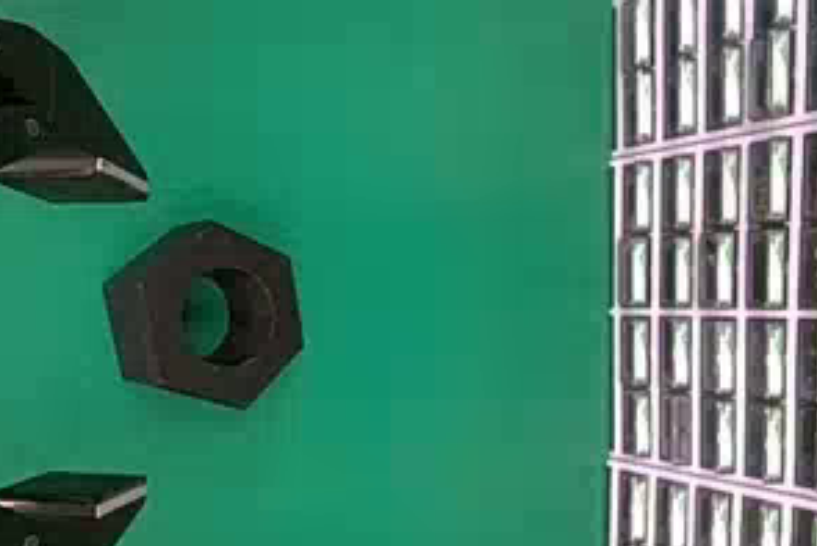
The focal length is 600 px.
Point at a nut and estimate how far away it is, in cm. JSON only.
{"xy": [148, 322], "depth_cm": 27.4}
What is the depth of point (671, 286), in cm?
60.6
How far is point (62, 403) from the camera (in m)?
0.30
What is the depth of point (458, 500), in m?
0.50
